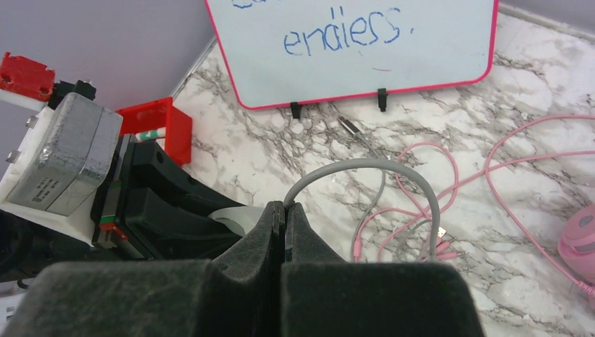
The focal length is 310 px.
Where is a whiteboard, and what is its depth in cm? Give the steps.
Location: (313, 50)
Edge pixels: (223, 54), (492, 54)
Size in pixels = 492 - 223 = 269 px
True size ≈ 42.2 cm
Distance = focal length × true size / size in pixels = 310 × 42.2 / 269 = 48.6 cm
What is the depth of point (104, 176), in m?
0.127
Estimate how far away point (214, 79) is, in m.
0.654
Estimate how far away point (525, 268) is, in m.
0.405
